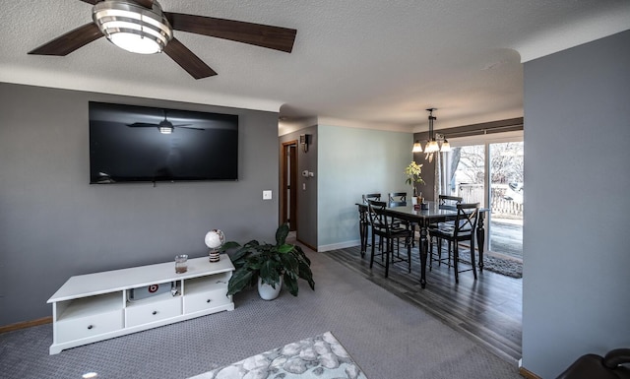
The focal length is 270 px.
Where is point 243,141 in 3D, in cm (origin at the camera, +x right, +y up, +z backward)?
(-90, 61, -338)

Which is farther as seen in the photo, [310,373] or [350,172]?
[350,172]

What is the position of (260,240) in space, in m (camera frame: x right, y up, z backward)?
(-0.72, -0.67, -3.53)

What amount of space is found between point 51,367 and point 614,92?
408 cm

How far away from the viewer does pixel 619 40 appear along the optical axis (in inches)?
59.1

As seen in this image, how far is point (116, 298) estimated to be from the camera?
250 centimetres

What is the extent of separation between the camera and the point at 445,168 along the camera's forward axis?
5.29m

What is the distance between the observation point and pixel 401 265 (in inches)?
162

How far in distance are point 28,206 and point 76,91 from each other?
116cm

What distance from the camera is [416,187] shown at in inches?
226

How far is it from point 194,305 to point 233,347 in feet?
2.22

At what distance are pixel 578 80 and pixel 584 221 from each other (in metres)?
0.87

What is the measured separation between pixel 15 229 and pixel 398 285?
3950 millimetres

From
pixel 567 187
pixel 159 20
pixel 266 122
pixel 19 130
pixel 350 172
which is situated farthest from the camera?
pixel 350 172

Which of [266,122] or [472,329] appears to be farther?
[266,122]

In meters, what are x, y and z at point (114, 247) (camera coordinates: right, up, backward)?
(-2.07, -0.60, -2.78)

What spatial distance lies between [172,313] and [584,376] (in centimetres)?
288

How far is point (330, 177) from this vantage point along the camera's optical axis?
479 centimetres

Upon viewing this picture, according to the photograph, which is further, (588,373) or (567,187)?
(567,187)

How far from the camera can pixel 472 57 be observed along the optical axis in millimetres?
2156

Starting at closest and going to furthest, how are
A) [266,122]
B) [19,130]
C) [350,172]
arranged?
[19,130] < [266,122] < [350,172]

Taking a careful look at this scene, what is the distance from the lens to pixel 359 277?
3670 mm

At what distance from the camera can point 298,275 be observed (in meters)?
2.91
